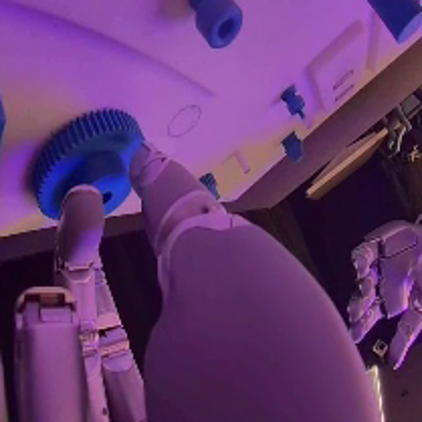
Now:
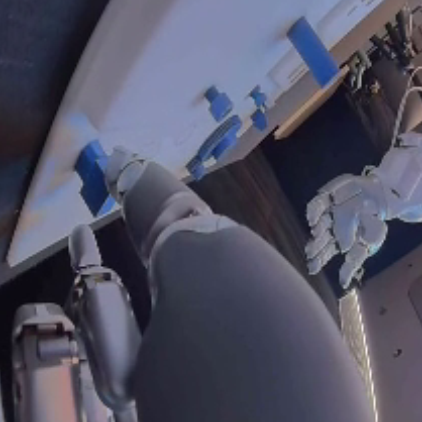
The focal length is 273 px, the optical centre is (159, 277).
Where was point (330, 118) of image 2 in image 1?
[364, 185]
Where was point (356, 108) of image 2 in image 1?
[392, 177]
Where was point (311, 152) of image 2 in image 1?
[343, 219]
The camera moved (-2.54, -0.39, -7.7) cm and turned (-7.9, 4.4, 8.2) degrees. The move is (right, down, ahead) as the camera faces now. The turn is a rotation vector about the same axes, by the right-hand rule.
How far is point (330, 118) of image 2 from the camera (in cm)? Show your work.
Match in image 1: (364, 185)
Lens distortion: too large to triangulate
Depth by eye ≈ 218.8 cm
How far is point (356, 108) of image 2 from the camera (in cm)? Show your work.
Match in image 1: (392, 177)
Lens distortion: too large to triangulate
Depth by eye ≈ 189.6 cm
